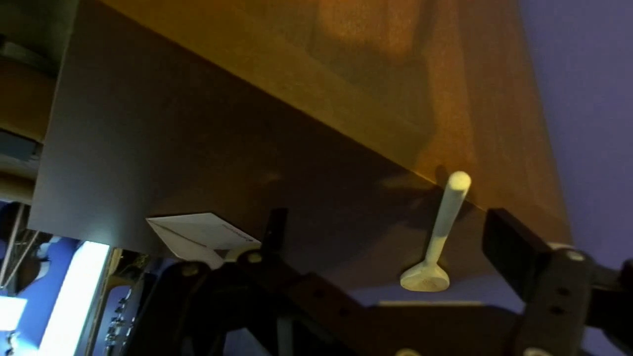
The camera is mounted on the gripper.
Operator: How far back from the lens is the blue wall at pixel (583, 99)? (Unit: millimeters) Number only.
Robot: 376
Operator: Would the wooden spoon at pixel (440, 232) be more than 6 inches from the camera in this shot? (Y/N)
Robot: Y
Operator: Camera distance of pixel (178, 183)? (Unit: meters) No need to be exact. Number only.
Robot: 0.24
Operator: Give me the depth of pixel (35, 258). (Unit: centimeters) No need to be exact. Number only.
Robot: 394
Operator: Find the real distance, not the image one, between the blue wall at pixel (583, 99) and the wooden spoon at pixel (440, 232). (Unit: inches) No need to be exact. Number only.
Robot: 10
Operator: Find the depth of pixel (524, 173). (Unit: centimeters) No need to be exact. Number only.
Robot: 31
